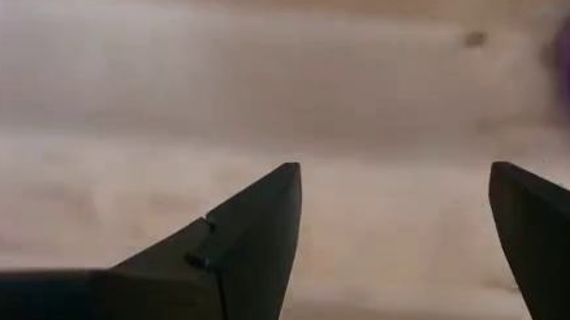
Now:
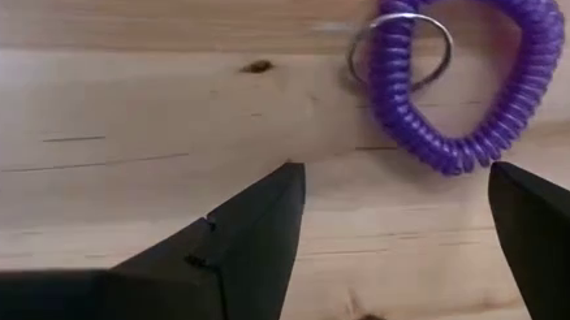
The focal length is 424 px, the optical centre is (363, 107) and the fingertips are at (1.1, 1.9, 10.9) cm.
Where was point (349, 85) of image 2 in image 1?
[551, 62]
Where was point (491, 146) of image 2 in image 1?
out of view
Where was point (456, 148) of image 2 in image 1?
out of view
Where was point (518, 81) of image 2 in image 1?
out of view
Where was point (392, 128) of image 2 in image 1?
out of view
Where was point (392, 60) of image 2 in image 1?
out of view
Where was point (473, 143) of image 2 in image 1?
out of view
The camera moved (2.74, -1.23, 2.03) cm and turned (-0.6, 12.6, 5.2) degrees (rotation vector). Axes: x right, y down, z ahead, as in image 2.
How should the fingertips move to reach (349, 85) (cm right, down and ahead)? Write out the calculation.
In image 1: (551, 62)
Lens distortion: small
Corrected for the turn = (551, 62) rotated by (0.6, -12.6, -5.2) degrees = (444, 49)
Disparity in x = 444 - 349 = 95 px
Pixels from centre = 444 - 363 = 81 px
Depth = (focal length · move right - pixels from centre · move ahead) / disparity = (424 · 2.74 - 81 · 2.03) / 95 = (1161.76 - 164.43) / 95 = 997.33 / 95 = 10.5 cm
Right of the camera = (x - centre x) · depth / focal length = (349 - 363) · 10.5 / 424 = -0.3 cm
Down from the camera = (y - centre y) · depth / focal length = (85 - 107) · 10.5 / 424 = -0.5 cm
Offset = (right, down, depth) - fingertips = (-0.3, -0.5, 10.5) - (1.1, 1.9, 10.9) = (-1.4, -2.4, -0.4) cm
Between the fingers? no
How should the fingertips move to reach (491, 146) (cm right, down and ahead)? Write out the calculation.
In image 1: out of view, so can't triangulate
Depth by eye ≈ 11.3 cm
Right of the camera = (x - centre x) · depth / focal length = (491 - 363) · 11.3 / 424 = 3.4 cm
Down from the camera = (y - centre y) · depth / focal length = (146 - 107) · 11.3 / 424 = 1.0 cm
Offset = (right, down, depth) - fingertips = (3.4, 1.0, 11.3) - (1.1, 1.9, 10.9) = (2.3, -0.9, 0.4) cm
Between the fingers? maybe
